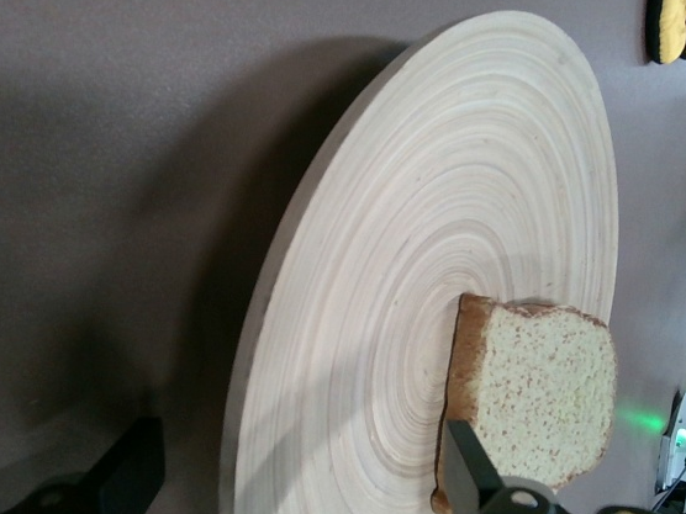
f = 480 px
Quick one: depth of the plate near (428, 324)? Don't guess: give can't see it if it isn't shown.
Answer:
0.227 m
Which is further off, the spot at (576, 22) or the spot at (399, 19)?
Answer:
the spot at (576, 22)
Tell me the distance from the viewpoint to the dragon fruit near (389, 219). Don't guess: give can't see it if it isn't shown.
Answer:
can't see it
